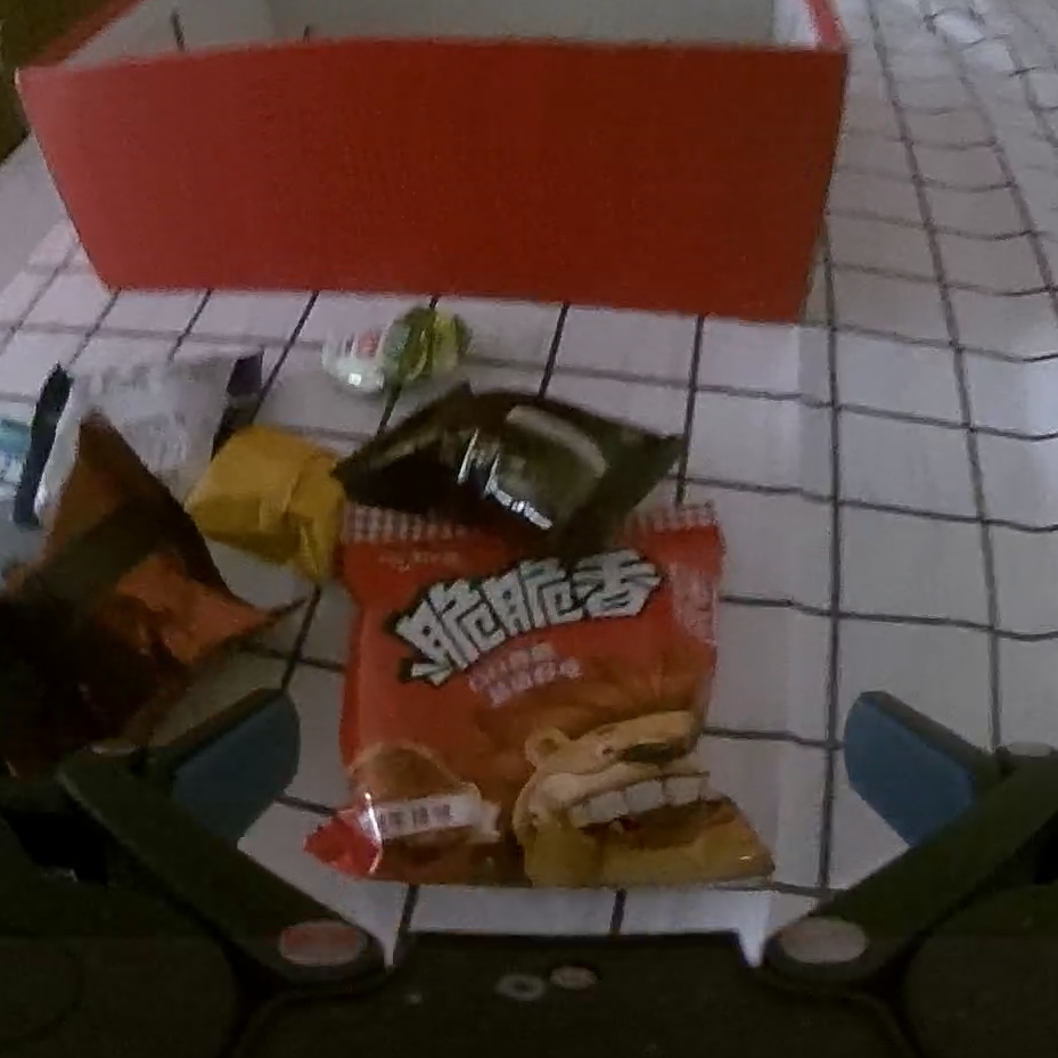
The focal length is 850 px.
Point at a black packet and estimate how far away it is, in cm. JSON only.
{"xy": [515, 456], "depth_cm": 21.0}
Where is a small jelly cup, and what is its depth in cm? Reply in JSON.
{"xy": [401, 347], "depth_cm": 26.1}
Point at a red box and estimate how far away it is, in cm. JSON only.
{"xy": [447, 171], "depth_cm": 24.7}
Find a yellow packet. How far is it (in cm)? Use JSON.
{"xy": [270, 501], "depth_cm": 21.8}
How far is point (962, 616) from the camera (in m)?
0.22
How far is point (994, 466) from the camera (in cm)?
24.9
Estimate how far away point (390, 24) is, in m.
0.40
